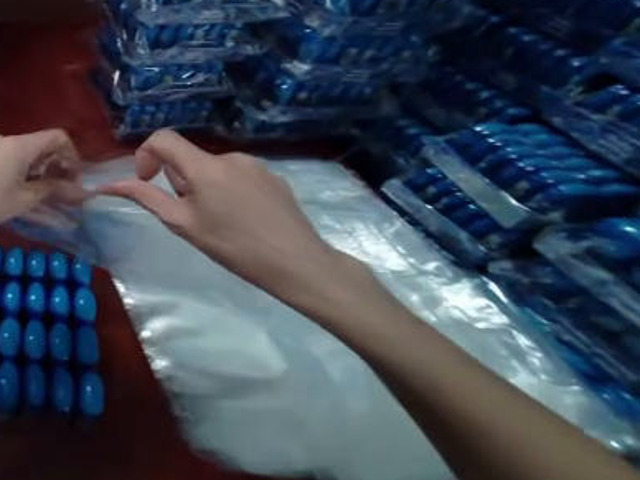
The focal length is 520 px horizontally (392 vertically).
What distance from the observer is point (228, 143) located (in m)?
0.754

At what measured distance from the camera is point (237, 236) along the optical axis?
294mm

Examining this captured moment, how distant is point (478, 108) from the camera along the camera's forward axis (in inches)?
29.85

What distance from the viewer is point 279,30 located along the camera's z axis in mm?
653

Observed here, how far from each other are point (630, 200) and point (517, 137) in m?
0.102

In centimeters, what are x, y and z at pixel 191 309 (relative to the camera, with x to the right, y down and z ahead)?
(-10.2, 9.1, 54.5)

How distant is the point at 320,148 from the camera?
2.691ft

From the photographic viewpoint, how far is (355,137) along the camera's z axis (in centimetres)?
80.5

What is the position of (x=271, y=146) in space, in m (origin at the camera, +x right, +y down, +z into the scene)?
(-0.037, -0.155, 0.798)

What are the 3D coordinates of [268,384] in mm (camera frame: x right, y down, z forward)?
(-44, 155, 544)

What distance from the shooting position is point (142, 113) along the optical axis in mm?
651

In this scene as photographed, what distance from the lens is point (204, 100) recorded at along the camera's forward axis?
687 millimetres

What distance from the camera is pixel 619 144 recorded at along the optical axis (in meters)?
0.677
